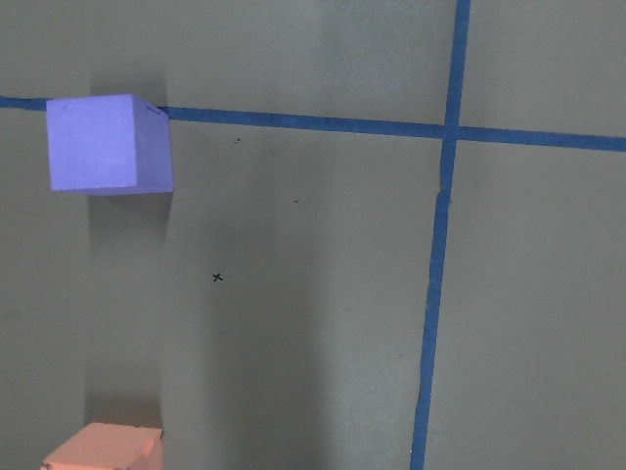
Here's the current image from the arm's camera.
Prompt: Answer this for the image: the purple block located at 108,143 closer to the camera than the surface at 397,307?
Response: Yes

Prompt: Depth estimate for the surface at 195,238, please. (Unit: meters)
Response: 0.352 meters

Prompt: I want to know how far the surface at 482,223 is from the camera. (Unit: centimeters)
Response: 33.6 centimeters

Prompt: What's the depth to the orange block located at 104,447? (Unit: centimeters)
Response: 32.5 centimeters

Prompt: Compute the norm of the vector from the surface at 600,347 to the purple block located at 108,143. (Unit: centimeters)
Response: 37.5 centimeters

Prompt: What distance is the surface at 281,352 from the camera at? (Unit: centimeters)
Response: 35.0 centimeters

